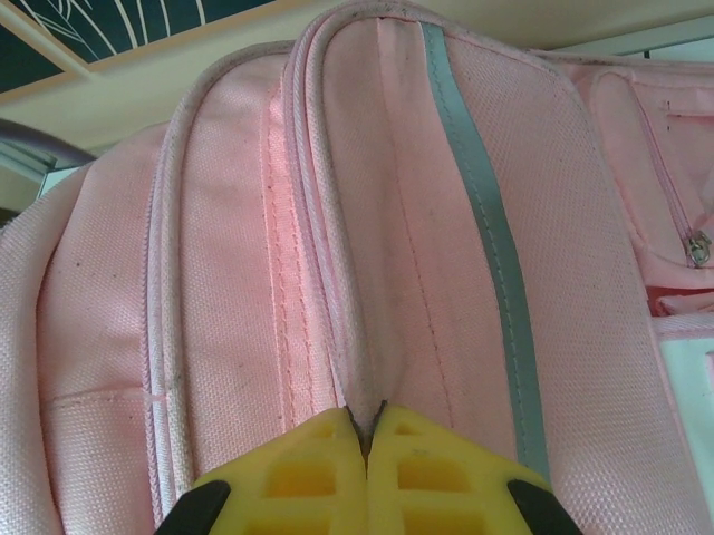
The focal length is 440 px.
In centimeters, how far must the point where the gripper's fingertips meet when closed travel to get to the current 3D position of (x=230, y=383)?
4.4

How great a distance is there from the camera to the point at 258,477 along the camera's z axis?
0.065 m

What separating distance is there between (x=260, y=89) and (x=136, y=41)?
422mm

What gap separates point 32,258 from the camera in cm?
13.2

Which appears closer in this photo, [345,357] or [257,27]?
[345,357]

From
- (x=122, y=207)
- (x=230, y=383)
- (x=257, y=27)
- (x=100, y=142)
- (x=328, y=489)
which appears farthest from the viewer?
(x=100, y=142)

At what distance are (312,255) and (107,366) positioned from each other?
0.250 ft

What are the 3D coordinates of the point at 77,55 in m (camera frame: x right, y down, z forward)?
(-0.318, -0.247, 0.497)

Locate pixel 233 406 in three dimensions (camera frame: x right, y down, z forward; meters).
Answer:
(-0.032, 0.035, 0.116)

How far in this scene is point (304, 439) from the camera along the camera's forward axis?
0.248 feet

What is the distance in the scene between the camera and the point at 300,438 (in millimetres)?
76

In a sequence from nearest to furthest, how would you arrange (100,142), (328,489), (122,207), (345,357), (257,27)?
(328,489) → (345,357) → (122,207) → (257,27) → (100,142)

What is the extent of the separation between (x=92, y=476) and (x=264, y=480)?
0.081 m

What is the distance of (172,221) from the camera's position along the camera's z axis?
131 millimetres

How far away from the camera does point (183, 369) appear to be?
0.387ft

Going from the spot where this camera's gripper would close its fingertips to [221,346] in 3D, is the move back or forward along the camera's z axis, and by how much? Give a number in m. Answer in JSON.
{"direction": "forward", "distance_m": 0.028}

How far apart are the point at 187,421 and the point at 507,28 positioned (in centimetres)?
42.8

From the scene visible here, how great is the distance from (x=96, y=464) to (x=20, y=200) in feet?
2.467

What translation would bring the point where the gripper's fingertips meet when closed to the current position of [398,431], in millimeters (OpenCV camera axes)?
(6, -6, -14)

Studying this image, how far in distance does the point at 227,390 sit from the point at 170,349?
1.9cm

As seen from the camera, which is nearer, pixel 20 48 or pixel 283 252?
pixel 283 252

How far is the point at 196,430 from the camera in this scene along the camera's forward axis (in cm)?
11.3

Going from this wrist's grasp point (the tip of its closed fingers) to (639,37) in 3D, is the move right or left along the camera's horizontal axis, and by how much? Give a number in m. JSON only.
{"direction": "right", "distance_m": 0.245}

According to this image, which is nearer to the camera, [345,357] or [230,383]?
[345,357]

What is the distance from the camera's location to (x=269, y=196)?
0.445ft

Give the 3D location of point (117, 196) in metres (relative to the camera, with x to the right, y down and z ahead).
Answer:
(-0.080, -0.025, 0.147)

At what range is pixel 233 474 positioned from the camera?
6.5 centimetres
